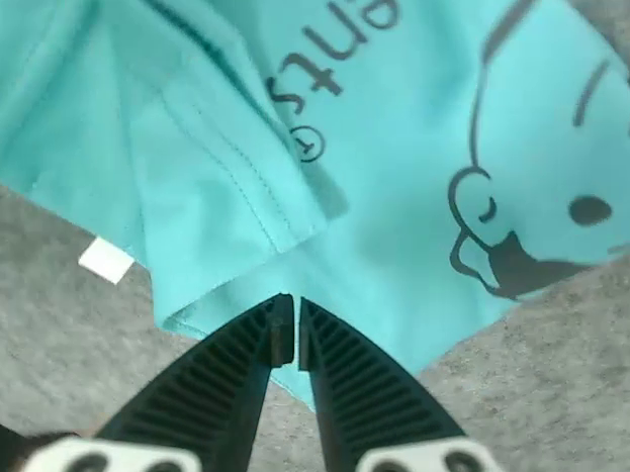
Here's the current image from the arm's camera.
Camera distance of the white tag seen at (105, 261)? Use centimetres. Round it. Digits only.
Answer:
19
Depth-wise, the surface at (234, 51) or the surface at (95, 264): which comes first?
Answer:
surface at (234, 51)
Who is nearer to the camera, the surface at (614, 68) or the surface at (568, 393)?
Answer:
surface at (614, 68)
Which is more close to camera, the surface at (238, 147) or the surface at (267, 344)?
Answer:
surface at (267, 344)
